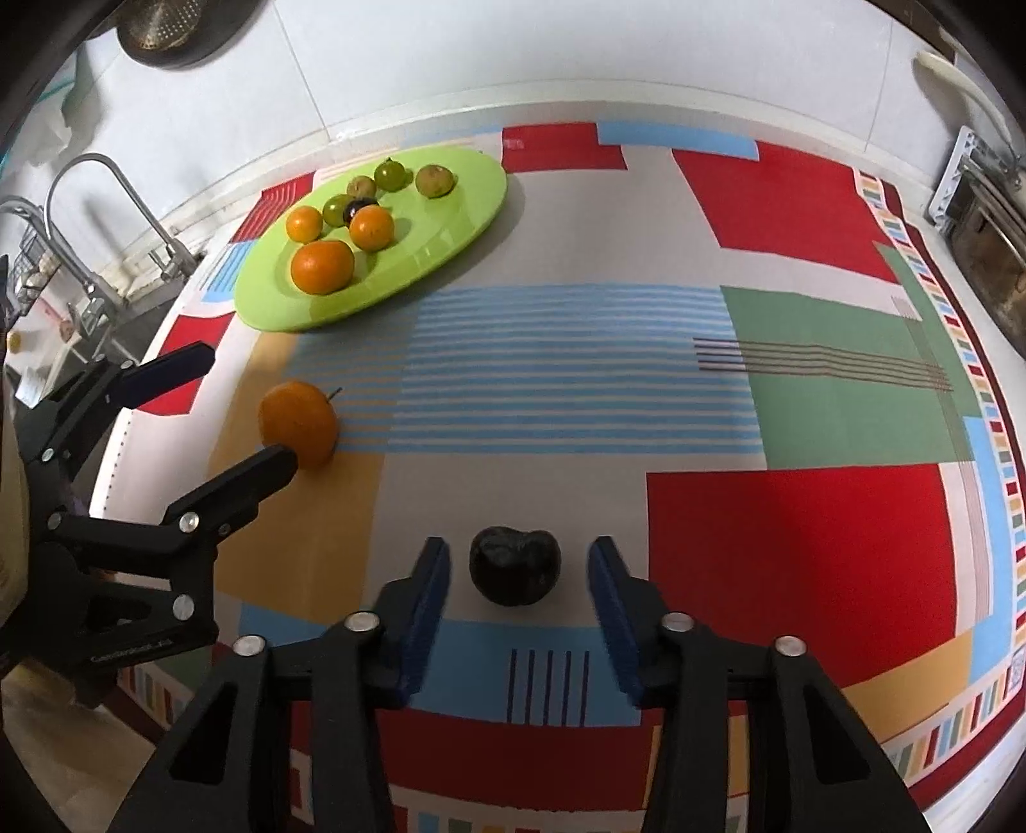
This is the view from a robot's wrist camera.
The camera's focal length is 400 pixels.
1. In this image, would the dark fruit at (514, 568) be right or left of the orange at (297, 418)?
right
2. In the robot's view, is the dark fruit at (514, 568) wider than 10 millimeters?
yes
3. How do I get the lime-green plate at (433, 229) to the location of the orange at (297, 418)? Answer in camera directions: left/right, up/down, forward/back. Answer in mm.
left by 36 / down by 130 / back by 84
